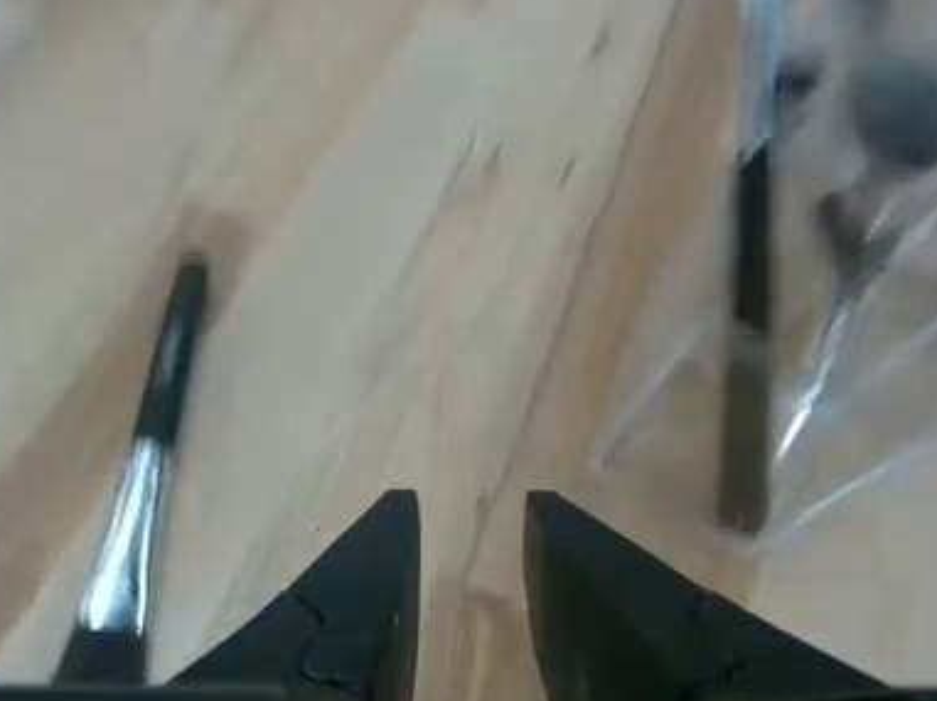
Question: Measure how far the dark-handled brush at x=106, y=653 sits above or below the gripper's centerline in the wrist view. Answer in cm.
Answer: 7.5 centimetres down

Question: How far ahead of the fingertips is the silver ferrule at x=116, y=601, measured along the gripper's pointing direction (cm)?
Answer: 7.9 centimetres

Question: What is the projected distance from the fingertips to the dark-handled brush at x=106, y=653 along the approach direction (cm)?
Answer: 6.9 centimetres

Question: Relative to the claw's center line in the wrist camera, how far up or down is the silver ferrule at x=116, y=601 (cm)?
Answer: 6.7 centimetres down

Question: which way to nudge the arm for the dark-handled brush at x=106, y=653, left or right
Answer: left

Question: Does the silver ferrule at x=116, y=601 appear on the left or right relative to the tool tip?
Answer: left

